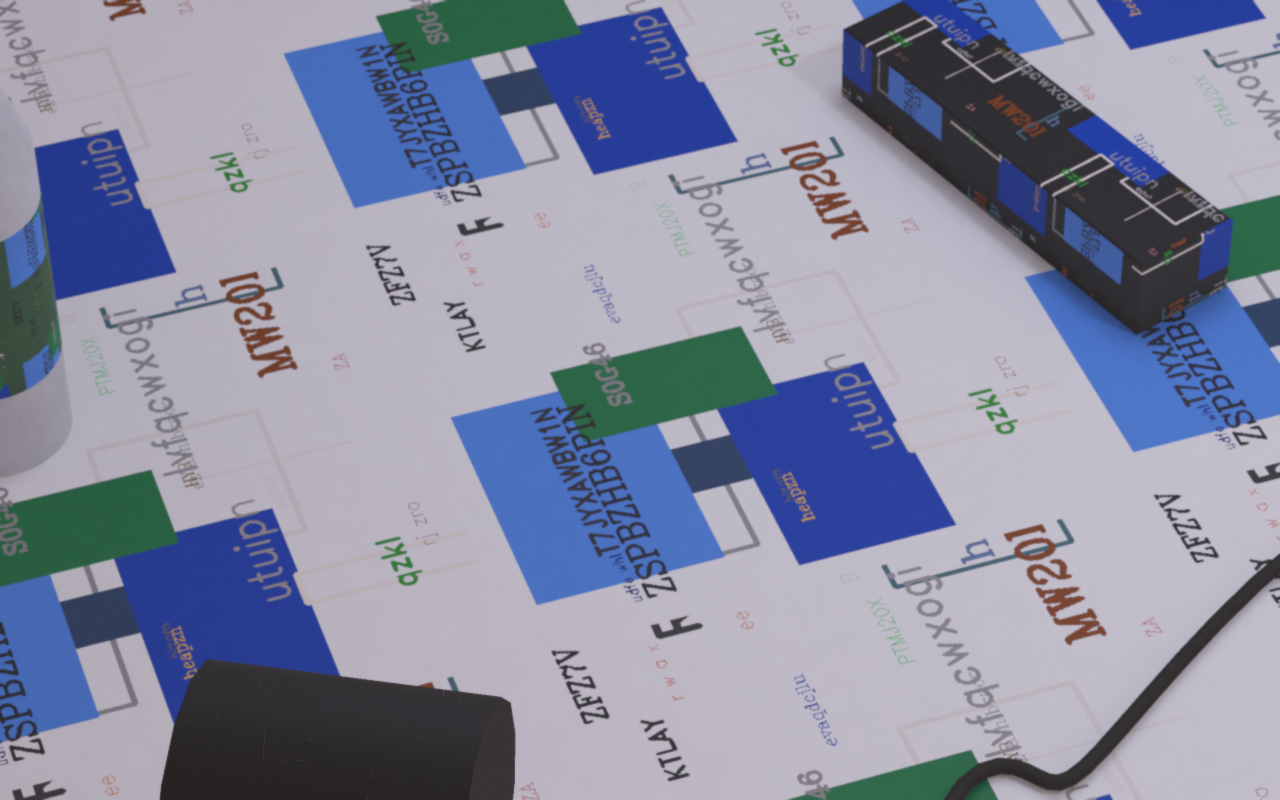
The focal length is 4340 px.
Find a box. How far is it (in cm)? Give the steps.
Pixel: (1037, 161)
Edge pixels: (989, 214), (1079, 102)
Span in the image = sqrt((1079 - 989)**2 + (214 - 102)**2) = 144 px
Actual span ~ 5.8 cm
Distance from the camera = focal length * actual span / span in the image = 4340 * 5.8 / 144 = 174.8 cm
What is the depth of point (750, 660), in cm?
159.3
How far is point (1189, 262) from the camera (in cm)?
171.2
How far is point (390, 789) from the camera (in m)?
1.020
